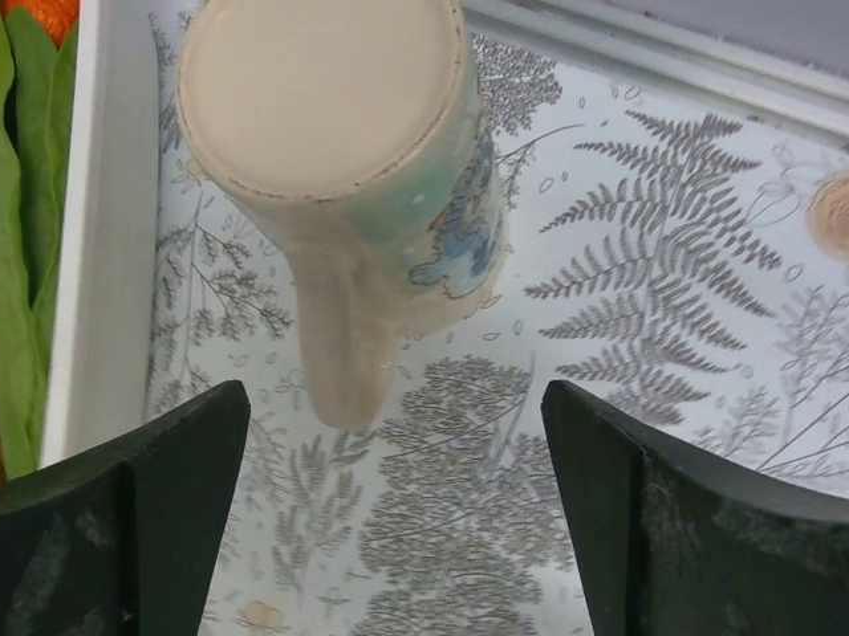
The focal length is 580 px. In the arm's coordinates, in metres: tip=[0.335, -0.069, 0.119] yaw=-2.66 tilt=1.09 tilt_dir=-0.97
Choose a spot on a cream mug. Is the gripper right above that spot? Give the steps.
Cream mug: at (332, 111)
Going straight down, the gripper lands at: (451, 414)
Offset right in the image: about -0.008 m
Offset up in the image: about 0.064 m
Image right, in the arm's axes = (cos(yaw), sin(yaw)) = (cos(-2.66), sin(-2.66)) = (-0.886, -0.463)
Image up, in the arm's axes = (-sin(yaw), cos(yaw)) = (0.463, -0.886)
Move = offset right * image right + offset up * image up = -0.008 * (-0.886, -0.463) + 0.064 * (0.463, -0.886) = (0.037, -0.053) m
Target = tip + move = (0.335, -0.069) + (0.037, -0.053) = (0.372, -0.122) m
Distance to move = sqrt(0.037^2 + (-0.053)^2) = 0.065 m
Lined up (within 0.02 m)? 0.065 >= 0.02, so no
